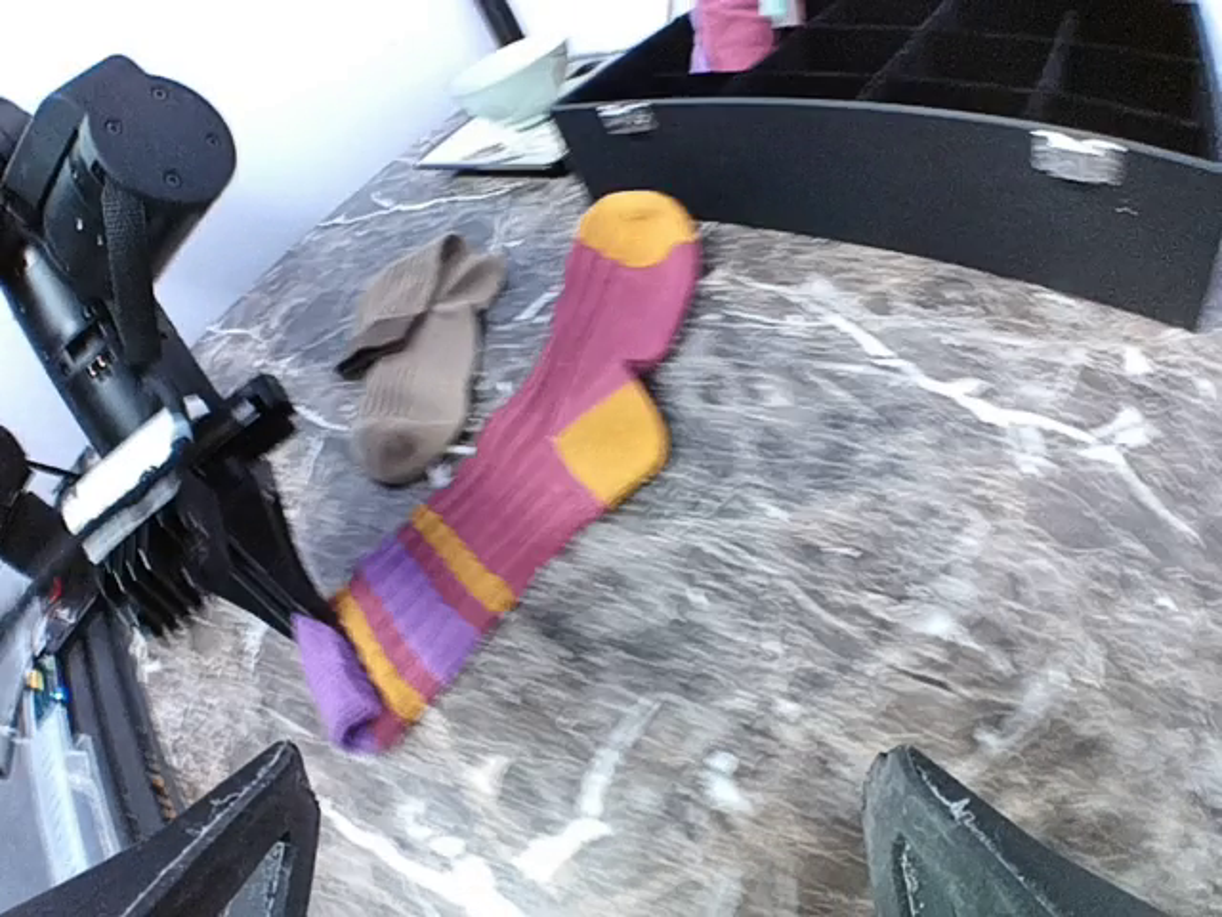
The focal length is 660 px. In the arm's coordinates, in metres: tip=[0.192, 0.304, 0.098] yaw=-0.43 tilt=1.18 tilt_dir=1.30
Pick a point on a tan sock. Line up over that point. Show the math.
Tan sock: at (413, 344)
Where the gripper would land: (720, 846)
Gap right in the picture: about -0.149 m
Gap up in the picture: about 0.274 m
Picture right, in the arm's axes = (cos(yaw), sin(yaw)) = (cos(-0.43), sin(-0.43)) = (0.909, -0.417)
Picture up, in the arm's axes = (-sin(yaw), cos(yaw)) = (0.417, 0.909)
Move = gap right * picture right + gap up * picture up = -0.149 * (0.909, -0.417) + 0.274 * (0.417, 0.909) = (-0.021, 0.311) m
Goal = tip + move = (0.192, 0.304) + (-0.021, 0.311) = (0.171, 0.615) m
Distance to move = sqrt((-0.021)^2 + 0.311^2) = 0.312 m
Lined up already (within 0.02 m)? 0.312 >= 0.02, so no
